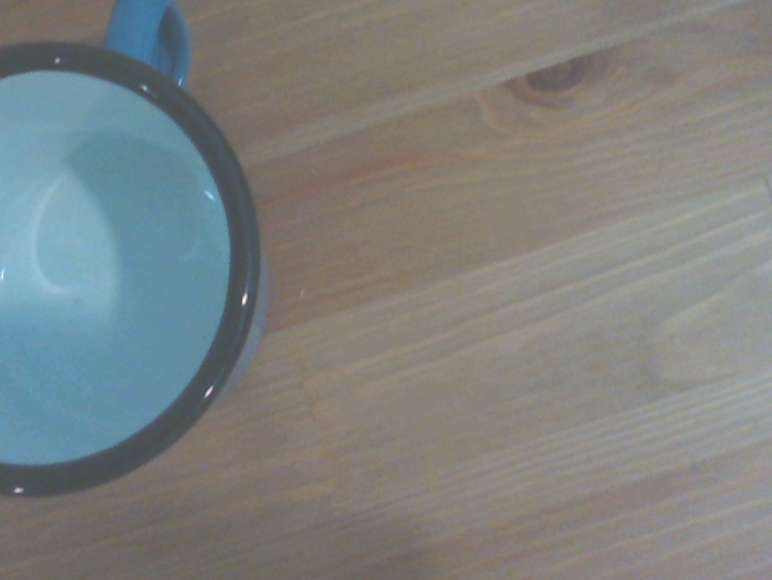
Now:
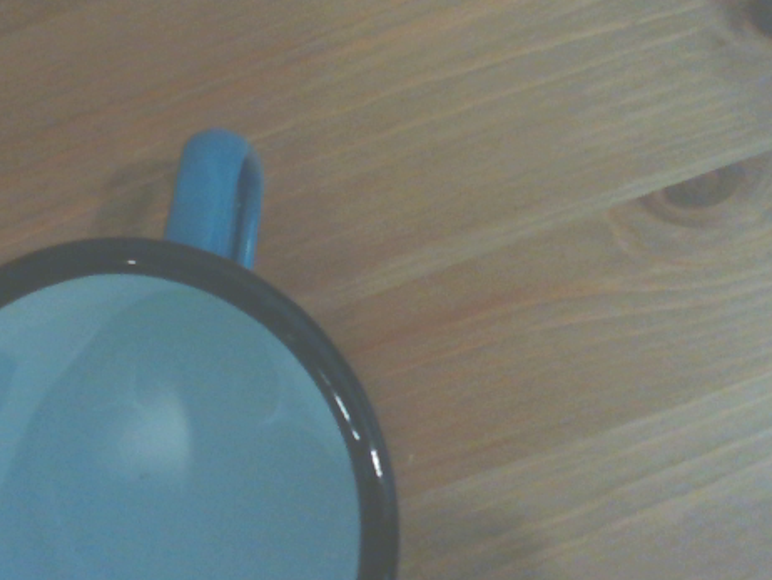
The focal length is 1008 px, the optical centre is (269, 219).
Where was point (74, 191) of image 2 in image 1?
hidden
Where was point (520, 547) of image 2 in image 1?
[388, 365]
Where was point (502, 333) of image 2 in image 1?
[384, 191]
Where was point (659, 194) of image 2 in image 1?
[522, 79]
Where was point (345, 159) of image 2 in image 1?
[262, 41]
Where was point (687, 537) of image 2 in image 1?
[525, 361]
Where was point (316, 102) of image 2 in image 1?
out of view
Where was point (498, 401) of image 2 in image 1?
[378, 247]
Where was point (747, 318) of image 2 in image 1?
[587, 184]
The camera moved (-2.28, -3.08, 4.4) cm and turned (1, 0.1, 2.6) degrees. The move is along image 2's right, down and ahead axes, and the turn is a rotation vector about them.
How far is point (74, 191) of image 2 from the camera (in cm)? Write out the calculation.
In image 1: hidden, so can't triangulate
Depth by eye ~ 25.0 cm
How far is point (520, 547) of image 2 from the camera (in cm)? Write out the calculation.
In image 1: (388, 365)
Lens distortion: small
Corrected for the turn = (388, 365) rotated by (-1, -0.1, -2.6) degrees = (393, 377)
Parallax in y = 377 - 547 = -170 px
Pixels from centre = 377 - 219 = 158 px
Depth = (focal length * move down - pixels from centre * move ahead) / parallax = (1008 * (-3.08) - 158 * 4.4) / (-170) = (-3104.64 - 695.2) / (-170) = -3799.84 / (-170) = 22.4 cm
